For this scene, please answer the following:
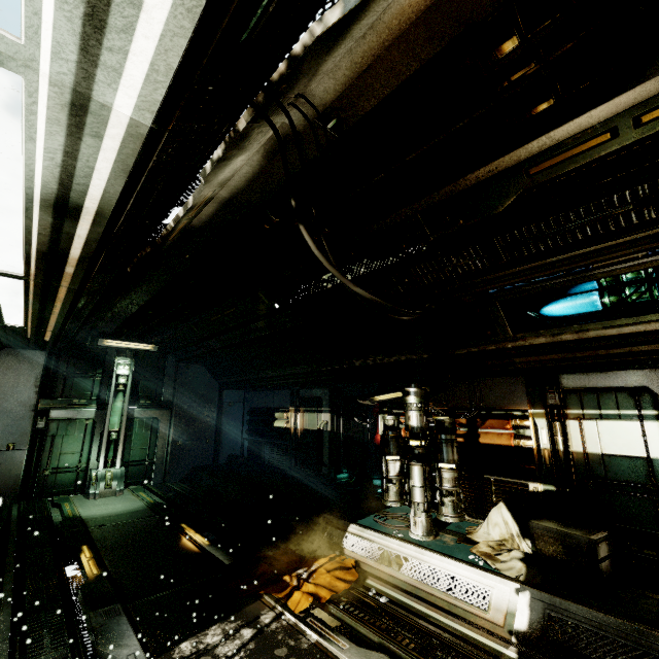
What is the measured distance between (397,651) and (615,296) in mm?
5022

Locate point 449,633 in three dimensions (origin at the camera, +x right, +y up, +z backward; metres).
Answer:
(1.37, -3.47, -3.76)

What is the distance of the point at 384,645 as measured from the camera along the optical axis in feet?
11.7

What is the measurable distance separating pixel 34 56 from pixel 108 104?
30 centimetres

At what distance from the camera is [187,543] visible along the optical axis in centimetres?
622

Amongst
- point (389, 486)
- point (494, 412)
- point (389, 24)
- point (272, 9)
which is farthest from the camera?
point (494, 412)

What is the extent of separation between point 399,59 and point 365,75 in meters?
0.26

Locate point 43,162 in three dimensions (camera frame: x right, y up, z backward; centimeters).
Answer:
(-187, 109, -216)

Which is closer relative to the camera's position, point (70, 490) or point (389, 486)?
point (389, 486)

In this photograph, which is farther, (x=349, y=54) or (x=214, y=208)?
(x=214, y=208)

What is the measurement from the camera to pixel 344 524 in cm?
609

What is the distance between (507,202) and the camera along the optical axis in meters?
3.29

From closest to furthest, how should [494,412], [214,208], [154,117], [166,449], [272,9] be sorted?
[272,9], [154,117], [214,208], [494,412], [166,449]

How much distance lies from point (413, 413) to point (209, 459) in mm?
9315

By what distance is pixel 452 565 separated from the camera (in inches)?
179

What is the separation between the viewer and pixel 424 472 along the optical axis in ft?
17.9

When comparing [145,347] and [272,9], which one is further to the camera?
[145,347]

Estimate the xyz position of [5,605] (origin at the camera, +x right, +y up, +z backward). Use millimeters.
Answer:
(-4158, -3550, -4230)

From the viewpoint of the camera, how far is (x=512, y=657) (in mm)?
3408

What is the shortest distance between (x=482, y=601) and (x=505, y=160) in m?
5.00

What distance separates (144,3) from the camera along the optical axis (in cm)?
130

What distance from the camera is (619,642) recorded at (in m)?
3.21

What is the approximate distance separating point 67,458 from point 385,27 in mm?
12252
